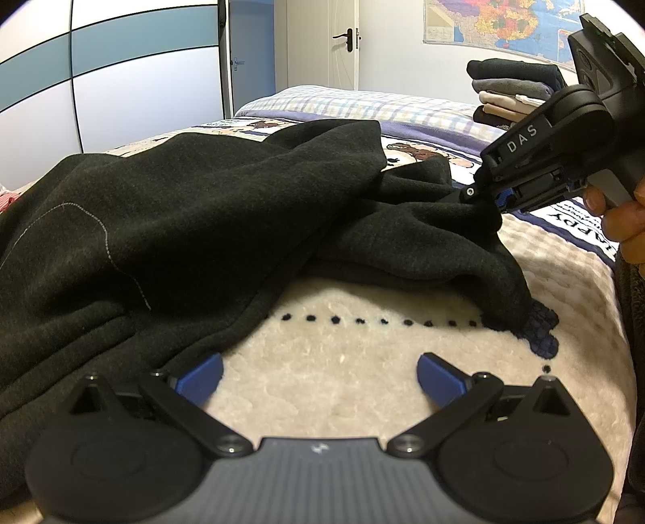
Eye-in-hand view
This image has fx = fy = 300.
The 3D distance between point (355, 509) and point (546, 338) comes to 16.5cm.
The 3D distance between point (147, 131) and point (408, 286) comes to 173.0cm.
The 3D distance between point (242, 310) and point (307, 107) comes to 94.3cm.
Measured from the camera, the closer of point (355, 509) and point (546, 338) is point (355, 509).
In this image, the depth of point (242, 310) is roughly 16.4cm.
